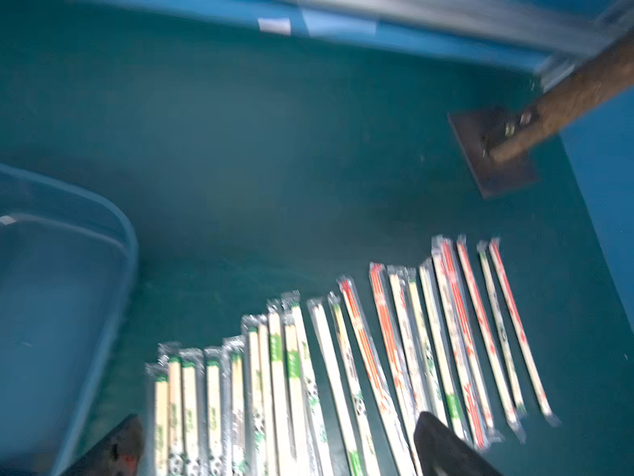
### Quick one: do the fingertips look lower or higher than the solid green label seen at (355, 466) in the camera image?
higher

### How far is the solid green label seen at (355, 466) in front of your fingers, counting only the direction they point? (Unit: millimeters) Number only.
95

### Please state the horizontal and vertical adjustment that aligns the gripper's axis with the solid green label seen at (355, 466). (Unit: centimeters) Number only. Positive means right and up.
7.9, -22.7

